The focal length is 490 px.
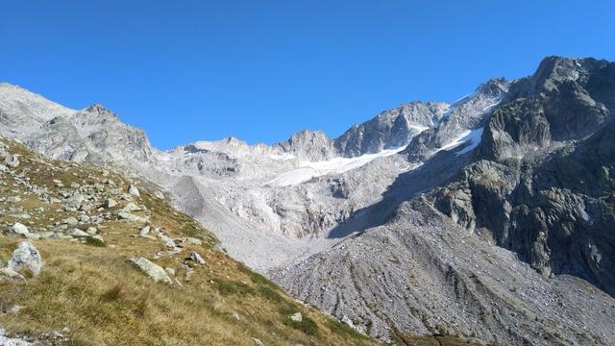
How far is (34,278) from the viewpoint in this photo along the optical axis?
47.9 ft

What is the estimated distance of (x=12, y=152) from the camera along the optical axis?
56.9 m

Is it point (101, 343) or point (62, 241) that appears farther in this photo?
point (62, 241)

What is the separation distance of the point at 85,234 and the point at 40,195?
50.9 ft

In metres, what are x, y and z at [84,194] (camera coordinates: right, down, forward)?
(-21.15, 2.05, 46.12)

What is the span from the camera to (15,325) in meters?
12.0

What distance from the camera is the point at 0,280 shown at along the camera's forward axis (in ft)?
45.2

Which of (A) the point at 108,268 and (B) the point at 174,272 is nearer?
(A) the point at 108,268

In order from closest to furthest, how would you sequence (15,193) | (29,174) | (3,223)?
(3,223) → (15,193) → (29,174)

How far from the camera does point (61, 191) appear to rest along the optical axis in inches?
1832

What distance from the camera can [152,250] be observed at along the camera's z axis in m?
33.2

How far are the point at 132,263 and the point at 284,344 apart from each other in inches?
339

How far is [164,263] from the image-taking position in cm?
3142

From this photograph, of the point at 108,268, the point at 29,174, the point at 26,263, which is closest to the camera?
the point at 26,263

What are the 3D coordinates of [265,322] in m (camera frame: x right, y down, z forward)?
(-2.66, 9.51, 31.00)

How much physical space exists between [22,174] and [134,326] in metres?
42.7

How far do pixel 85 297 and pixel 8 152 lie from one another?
164ft

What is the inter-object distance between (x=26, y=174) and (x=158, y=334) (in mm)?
43236

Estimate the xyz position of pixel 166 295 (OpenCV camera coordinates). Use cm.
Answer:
(-540, 470, 1870)

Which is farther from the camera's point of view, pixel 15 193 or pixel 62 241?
pixel 15 193

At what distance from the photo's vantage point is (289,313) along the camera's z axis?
36250 mm

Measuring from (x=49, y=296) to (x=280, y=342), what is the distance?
13243 millimetres

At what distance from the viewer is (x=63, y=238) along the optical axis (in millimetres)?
29141
